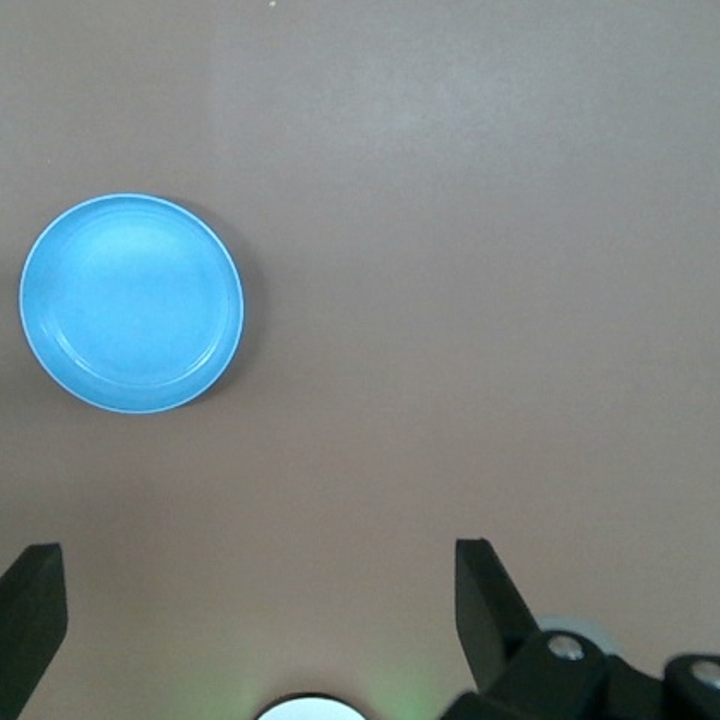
### the blue plate at (131, 299), width
I need it in inches. Roughly is fine.
8

